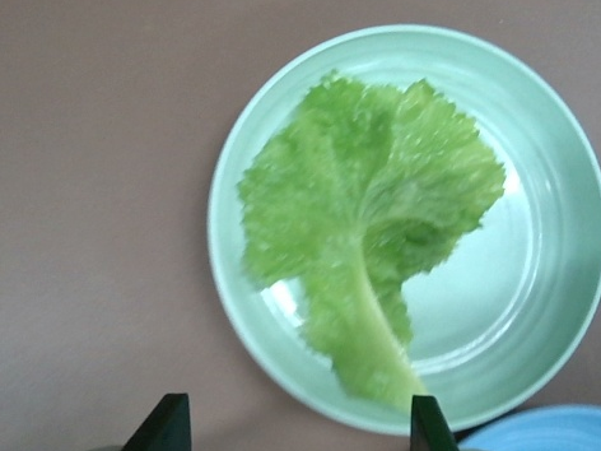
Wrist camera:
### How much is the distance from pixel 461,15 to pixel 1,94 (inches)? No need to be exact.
10 inches.

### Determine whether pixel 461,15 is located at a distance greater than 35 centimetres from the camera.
No.

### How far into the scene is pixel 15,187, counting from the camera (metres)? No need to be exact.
0.25 metres.

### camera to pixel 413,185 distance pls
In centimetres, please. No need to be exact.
24 centimetres.

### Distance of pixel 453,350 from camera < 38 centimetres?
Yes.

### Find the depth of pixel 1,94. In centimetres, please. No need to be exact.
26 centimetres.

